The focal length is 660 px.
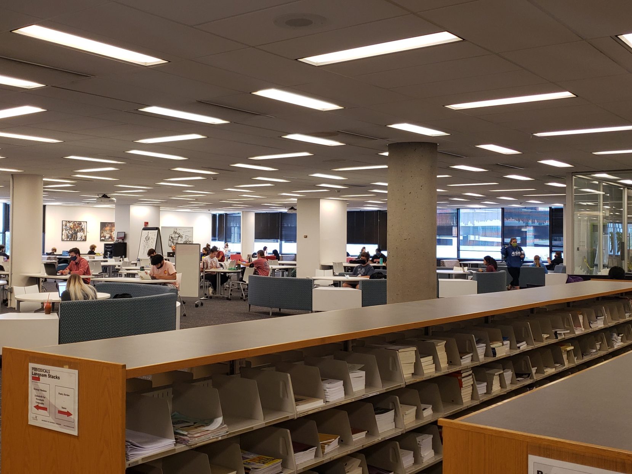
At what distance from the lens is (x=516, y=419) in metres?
1.77

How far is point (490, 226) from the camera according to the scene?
2708 cm

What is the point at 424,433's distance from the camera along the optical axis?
13.9 ft

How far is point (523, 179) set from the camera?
14884 millimetres

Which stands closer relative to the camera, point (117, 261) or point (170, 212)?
point (117, 261)

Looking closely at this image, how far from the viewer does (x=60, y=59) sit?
16.2 feet

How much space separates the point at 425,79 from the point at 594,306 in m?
3.17

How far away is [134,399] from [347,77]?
384cm

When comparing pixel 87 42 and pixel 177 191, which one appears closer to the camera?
pixel 87 42

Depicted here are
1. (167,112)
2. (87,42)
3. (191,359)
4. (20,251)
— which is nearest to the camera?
(191,359)

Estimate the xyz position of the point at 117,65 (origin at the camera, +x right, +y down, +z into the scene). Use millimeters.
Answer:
(-1589, -1371, 5155)

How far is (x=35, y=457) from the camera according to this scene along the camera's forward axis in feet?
8.05

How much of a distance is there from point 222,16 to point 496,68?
243cm

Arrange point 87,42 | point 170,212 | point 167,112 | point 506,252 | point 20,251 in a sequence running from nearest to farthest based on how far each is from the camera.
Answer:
point 87,42 < point 167,112 < point 20,251 < point 506,252 < point 170,212

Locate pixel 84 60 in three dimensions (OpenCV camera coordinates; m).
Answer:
(-1.79, -1.37, 4.97)

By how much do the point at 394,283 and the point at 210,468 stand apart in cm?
688

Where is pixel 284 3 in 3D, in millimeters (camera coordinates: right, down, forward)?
(-185, -1361, 3852)

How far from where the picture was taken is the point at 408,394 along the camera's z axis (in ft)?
13.6

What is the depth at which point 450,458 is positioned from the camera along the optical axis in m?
1.70

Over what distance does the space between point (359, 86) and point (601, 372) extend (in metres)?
4.06

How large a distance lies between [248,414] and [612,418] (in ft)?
5.21

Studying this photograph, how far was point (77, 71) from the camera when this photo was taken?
5.31 metres

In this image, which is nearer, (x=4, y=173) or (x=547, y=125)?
(x=547, y=125)
